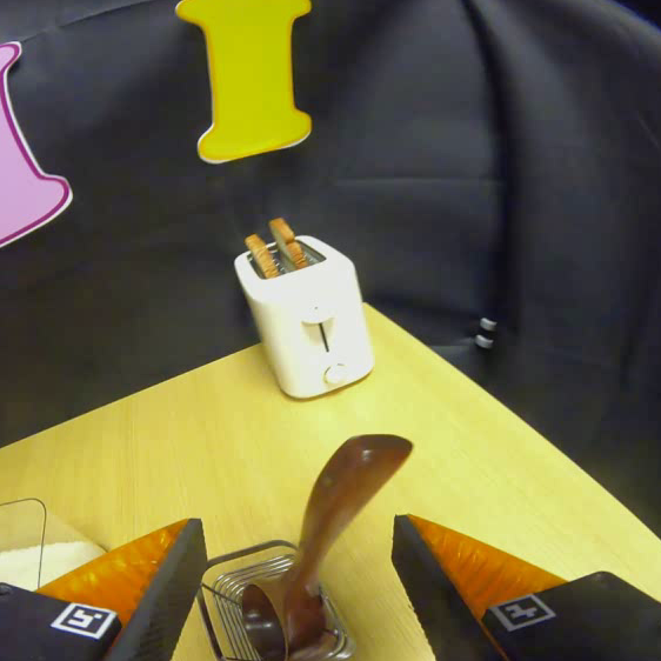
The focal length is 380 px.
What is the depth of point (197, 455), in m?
0.44
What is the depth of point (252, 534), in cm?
33.0
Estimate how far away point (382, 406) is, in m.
0.43
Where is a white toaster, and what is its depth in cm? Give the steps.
Position in the image: (305, 304)
Edges: (258, 332), (360, 295)
Apparent span = √((360 − 258)² + (332 − 295)²) = 109 px
Real span ≈ 12.2 cm
Distance from the camera = focal length × real span ÷ apparent span = 380 × 12.2 ÷ 109 = 42.5 cm
